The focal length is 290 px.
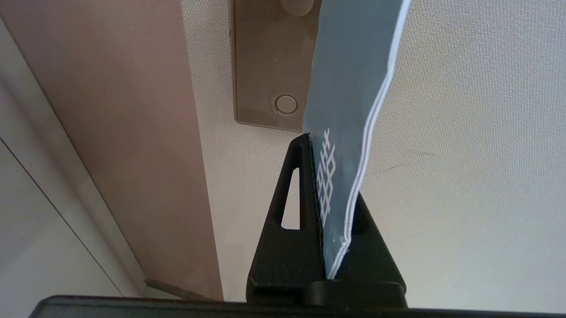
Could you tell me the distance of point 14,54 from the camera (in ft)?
1.49

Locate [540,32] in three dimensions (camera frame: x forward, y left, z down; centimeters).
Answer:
(14.5, -13.3, -6.4)

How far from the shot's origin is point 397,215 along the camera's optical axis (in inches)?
10.18

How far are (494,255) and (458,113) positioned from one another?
15.8 cm

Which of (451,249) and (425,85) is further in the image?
(451,249)

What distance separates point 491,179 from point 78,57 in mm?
529

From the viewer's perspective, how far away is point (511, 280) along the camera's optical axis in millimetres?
274

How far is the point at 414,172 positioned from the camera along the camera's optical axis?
221 mm

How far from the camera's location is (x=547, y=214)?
0.21 meters

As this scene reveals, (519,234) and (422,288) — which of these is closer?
(519,234)

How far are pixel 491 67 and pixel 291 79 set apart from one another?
0.12 m

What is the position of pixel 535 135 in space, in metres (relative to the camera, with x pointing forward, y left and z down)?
(0.178, -0.160, -0.014)

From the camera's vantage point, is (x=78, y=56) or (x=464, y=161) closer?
(x=464, y=161)

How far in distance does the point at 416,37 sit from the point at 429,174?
0.10 m

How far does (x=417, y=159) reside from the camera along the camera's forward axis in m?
0.21

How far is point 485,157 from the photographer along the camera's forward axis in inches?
7.79

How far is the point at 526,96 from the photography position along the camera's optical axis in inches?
6.50
